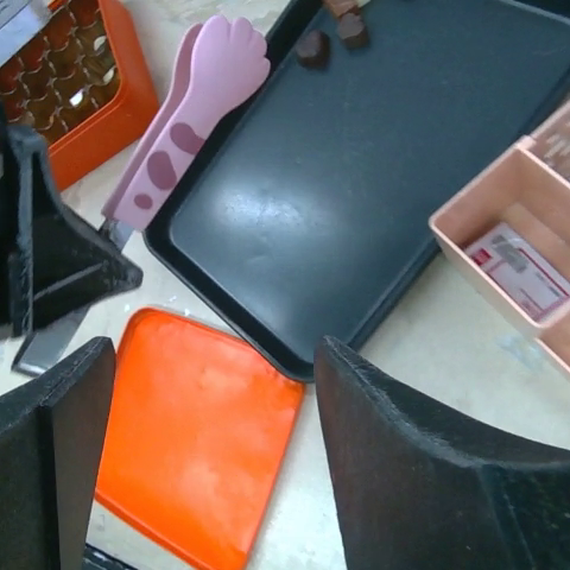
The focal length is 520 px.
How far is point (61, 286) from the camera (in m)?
0.27
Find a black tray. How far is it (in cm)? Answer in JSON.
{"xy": [287, 230], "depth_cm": 44.0}
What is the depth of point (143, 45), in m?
0.57
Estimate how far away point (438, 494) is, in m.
0.07
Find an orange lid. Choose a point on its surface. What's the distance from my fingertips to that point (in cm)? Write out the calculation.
Where the fingertips would meet: pixel (213, 346), depth: about 15.0 cm
Orange lid: pixel (203, 403), depth: about 44.7 cm
Forward = object depth - fingertip depth = 44.7 - 15.0 = 29.7 cm
Right of the fingertips: about -1.2 cm
Down from the fingertips: about 7.9 cm
Total distance = sqrt(forward^2 + right^2 + down^2) = sqrt(29.7^2 + (-1.2)^2 + 7.9^2) = 30.8 cm
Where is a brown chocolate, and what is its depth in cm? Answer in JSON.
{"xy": [315, 44], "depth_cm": 44.7}
